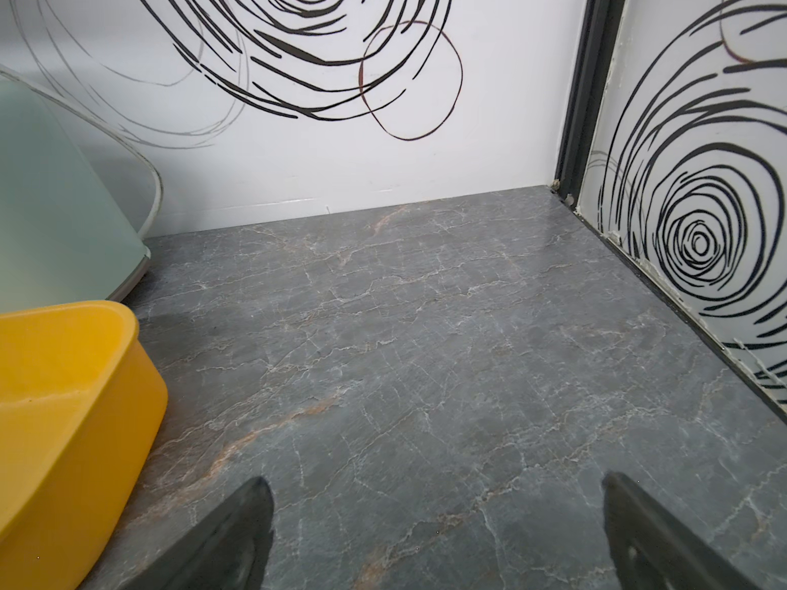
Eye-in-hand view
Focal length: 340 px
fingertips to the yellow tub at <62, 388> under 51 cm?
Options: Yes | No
Yes
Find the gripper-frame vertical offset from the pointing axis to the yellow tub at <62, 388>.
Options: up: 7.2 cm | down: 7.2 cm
down: 7.2 cm
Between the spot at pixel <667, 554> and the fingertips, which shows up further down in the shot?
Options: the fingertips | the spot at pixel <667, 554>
the spot at pixel <667, 554>
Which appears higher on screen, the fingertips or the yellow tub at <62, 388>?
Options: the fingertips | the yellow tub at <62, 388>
the yellow tub at <62, 388>
